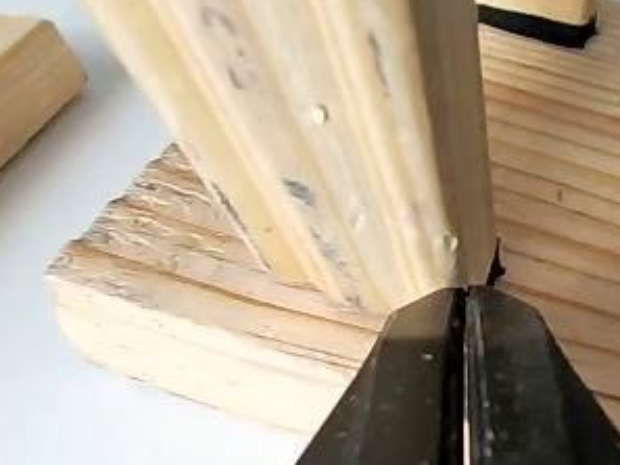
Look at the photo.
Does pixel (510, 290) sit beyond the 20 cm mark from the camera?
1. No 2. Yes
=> 1. No
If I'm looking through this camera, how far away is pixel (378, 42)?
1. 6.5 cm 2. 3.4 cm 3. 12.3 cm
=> 1. 6.5 cm
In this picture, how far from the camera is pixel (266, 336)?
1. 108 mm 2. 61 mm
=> 1. 108 mm
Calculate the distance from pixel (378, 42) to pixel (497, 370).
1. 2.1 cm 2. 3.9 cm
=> 2. 3.9 cm
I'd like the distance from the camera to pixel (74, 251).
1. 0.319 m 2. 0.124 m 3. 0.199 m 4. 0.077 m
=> 2. 0.124 m
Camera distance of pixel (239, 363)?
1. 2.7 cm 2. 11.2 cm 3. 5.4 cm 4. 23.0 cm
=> 2. 11.2 cm
